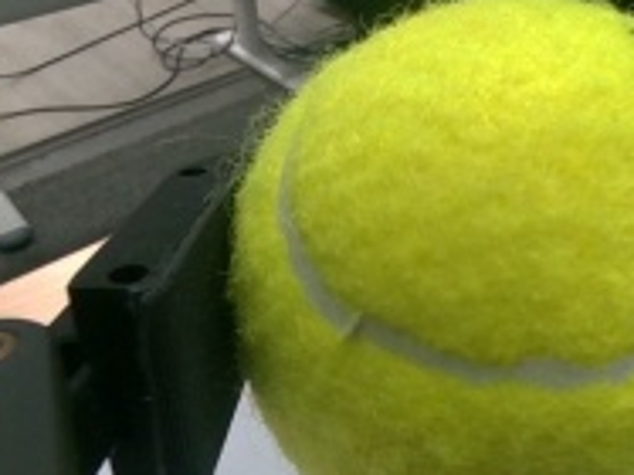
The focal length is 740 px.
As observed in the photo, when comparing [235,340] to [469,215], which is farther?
[235,340]

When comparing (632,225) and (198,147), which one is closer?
(632,225)

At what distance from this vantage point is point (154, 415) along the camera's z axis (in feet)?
0.278

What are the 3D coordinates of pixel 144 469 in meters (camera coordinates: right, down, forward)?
(-0.019, 0.027, 0.088)

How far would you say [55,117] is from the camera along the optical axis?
1.977m

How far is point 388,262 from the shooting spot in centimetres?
7.7

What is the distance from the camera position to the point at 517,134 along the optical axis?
0.073m

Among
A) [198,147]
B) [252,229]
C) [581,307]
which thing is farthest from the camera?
[198,147]

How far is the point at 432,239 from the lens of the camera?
7.5cm

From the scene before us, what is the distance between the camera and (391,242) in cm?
7.7

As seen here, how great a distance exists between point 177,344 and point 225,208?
22 millimetres

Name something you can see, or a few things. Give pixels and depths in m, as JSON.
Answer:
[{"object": "held ball", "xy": [520, 273], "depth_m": 0.072}]

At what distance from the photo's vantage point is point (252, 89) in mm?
2051

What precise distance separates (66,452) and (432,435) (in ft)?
0.113

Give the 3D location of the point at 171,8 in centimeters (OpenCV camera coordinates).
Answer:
(-44.5, -72.3, 248.2)

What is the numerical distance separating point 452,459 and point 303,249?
28 millimetres

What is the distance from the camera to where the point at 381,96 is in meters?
0.081

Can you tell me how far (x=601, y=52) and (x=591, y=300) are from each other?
0.092 ft
